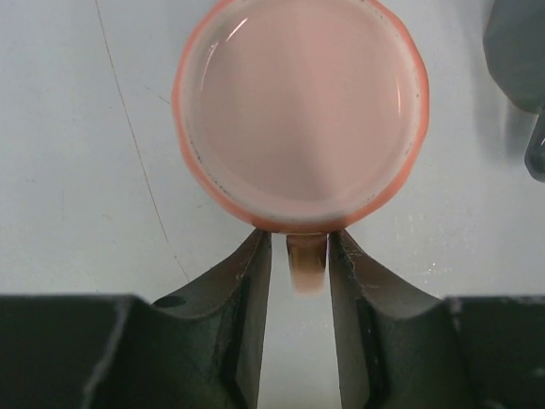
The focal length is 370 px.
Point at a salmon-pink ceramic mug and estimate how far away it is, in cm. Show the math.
Location: (299, 98)
Edges: (207, 14), (395, 193)
Size in pixels = sqrt((395 - 207)^2 + (193 - 14)^2) = 260 px
True size: about 7.2 cm
Depth = focal length * true size / size in pixels = 370 * 7.2 / 260 = 10.2 cm
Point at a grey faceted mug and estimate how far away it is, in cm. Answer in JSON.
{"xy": [541, 41], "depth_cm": 15.5}
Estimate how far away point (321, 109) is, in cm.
10.3
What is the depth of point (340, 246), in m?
0.115
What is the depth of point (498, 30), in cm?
18.1
